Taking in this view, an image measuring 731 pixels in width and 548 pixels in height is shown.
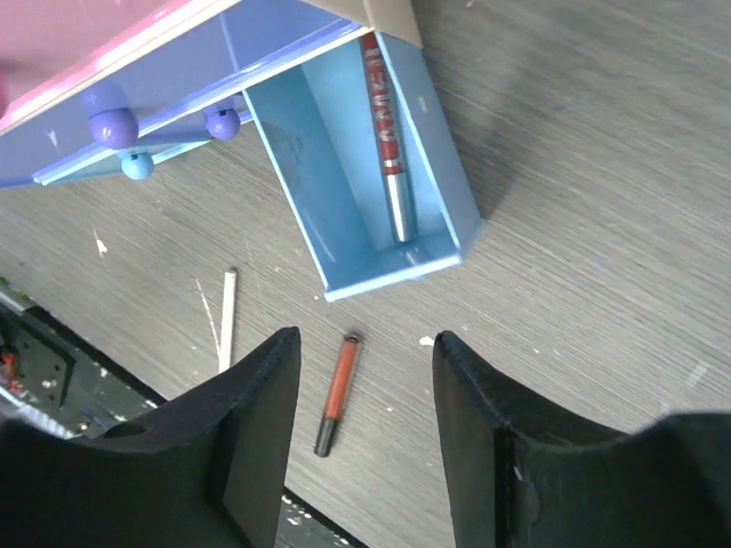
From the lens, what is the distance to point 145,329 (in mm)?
416

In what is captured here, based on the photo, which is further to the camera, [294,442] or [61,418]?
[61,418]

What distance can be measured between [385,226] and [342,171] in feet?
0.14

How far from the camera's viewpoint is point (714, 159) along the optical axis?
0.24 metres

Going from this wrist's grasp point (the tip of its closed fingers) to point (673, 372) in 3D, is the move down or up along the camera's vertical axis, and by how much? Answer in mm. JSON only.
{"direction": "down", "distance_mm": 36}

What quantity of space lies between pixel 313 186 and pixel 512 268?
0.12 meters

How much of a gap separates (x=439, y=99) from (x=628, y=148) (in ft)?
0.34

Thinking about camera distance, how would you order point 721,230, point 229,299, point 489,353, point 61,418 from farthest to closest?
point 61,418, point 229,299, point 489,353, point 721,230

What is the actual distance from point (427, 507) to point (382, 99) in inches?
11.31

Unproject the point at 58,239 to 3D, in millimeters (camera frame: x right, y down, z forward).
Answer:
(-262, -30, 423)

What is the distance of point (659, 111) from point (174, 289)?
0.34 meters

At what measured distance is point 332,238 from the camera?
0.884 ft

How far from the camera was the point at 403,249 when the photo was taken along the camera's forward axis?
0.924 feet

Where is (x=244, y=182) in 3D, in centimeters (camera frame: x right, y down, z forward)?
(-8.2, -6.2, 33.8)

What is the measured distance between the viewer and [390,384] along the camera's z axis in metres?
0.34

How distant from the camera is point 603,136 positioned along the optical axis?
0.25 meters

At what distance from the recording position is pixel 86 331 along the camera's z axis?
44.6 centimetres

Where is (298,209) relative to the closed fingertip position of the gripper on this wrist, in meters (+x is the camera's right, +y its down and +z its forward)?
(-0.033, -0.052, 0.099)

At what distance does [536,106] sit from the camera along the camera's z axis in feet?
0.85

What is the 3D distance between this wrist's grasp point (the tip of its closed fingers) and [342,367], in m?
0.20

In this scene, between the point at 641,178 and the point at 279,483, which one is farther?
the point at 641,178

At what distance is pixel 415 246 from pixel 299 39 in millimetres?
124

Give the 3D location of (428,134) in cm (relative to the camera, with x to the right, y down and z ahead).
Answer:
(3.0, -6.5, 23.2)

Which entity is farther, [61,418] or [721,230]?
[61,418]

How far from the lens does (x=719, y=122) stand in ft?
0.76

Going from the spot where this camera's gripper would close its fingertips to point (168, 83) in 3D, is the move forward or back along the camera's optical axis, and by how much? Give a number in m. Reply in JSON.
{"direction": "forward", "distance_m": 0.052}

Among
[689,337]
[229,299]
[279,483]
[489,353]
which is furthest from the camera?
[229,299]
